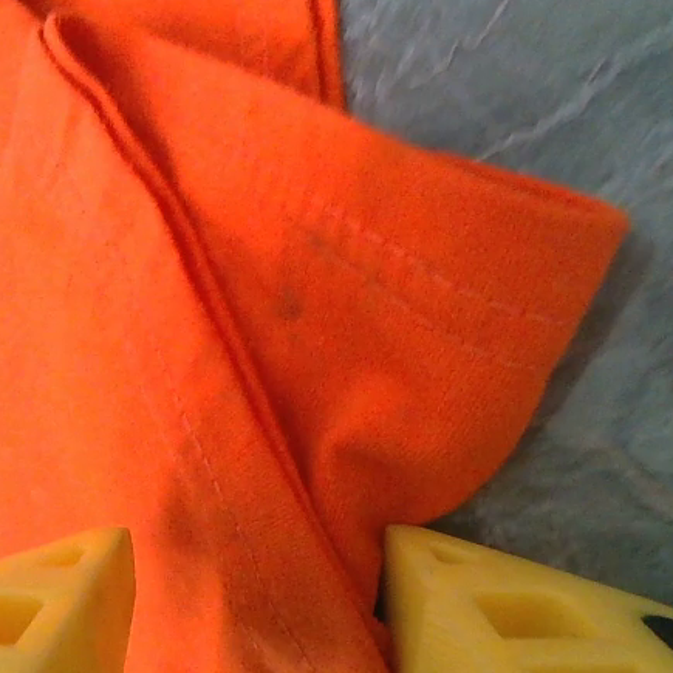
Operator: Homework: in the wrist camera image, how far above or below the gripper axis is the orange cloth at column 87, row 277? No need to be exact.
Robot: up: 29 millimeters
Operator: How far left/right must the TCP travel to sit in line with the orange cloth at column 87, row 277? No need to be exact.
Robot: left: 33 millimeters
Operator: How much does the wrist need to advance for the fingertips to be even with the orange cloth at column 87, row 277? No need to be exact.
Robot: 43 millimeters
